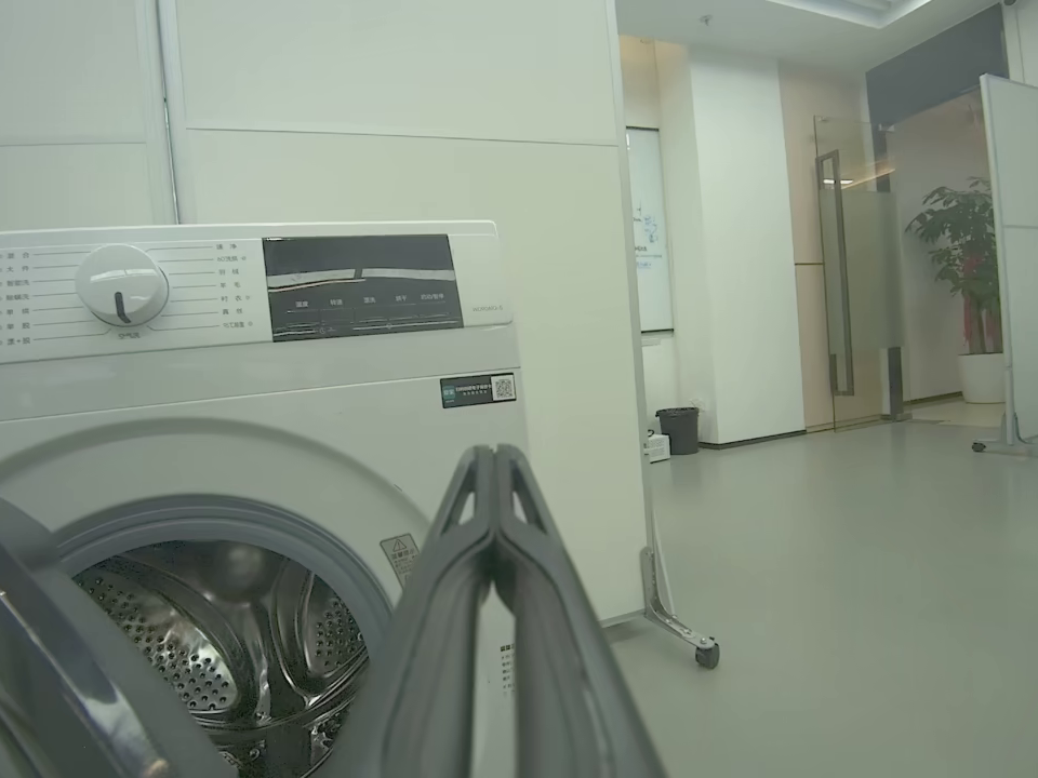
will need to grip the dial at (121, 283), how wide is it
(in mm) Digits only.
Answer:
51
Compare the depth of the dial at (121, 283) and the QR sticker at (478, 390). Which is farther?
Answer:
QR sticker
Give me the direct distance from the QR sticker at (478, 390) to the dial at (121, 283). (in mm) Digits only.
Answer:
240
